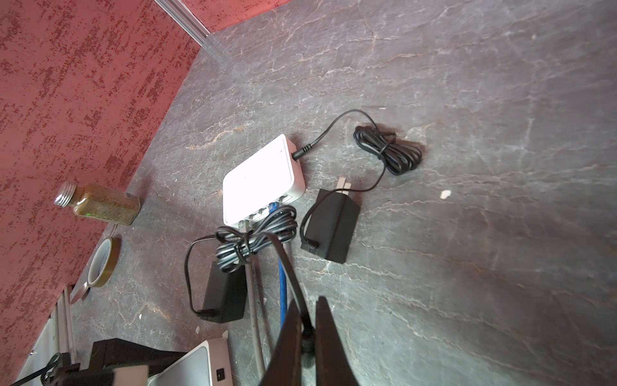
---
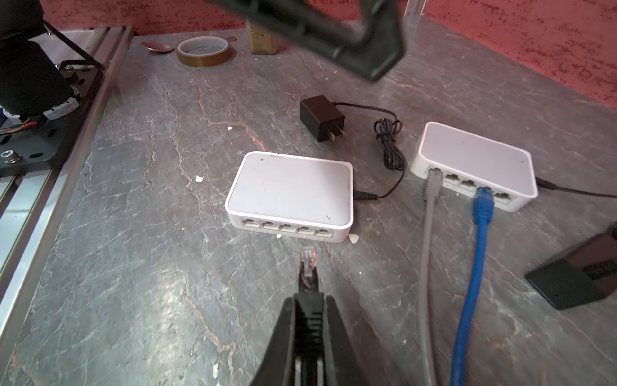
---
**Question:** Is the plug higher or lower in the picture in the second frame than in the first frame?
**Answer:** higher

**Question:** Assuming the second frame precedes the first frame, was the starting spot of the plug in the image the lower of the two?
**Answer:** no

